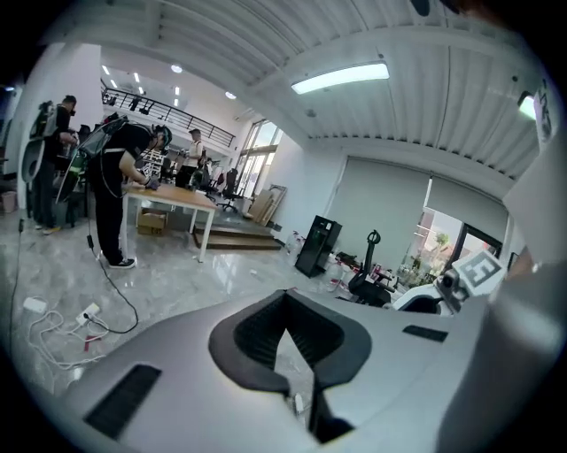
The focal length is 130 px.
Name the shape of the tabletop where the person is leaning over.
Rectangular.
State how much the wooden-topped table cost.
Can't tell from the photo.
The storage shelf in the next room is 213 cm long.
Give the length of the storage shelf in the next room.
The storage shelf in the next room is 213 cm long.
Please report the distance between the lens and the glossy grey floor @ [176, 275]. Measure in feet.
In camera coordinates, the glossy grey floor @ [176, 275] has a depth of 3.7 feet.
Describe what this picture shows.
A fisheye view from a gripper shows a bright, high-ceilinged workspace with a shiny floor, where several people stand near a wooden-topped table with white legs.
